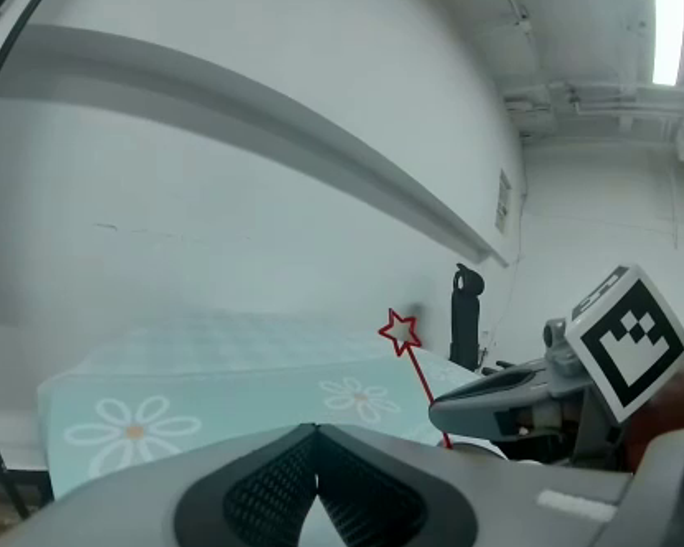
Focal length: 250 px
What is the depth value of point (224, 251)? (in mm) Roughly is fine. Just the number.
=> 784
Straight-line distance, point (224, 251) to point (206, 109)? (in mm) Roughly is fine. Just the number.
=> 479
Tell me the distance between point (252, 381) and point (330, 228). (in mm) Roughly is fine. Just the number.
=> 784
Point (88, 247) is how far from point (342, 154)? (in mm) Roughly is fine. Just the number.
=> 997
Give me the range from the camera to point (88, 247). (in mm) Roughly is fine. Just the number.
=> 501
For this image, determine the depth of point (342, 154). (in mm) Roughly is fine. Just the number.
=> 1053
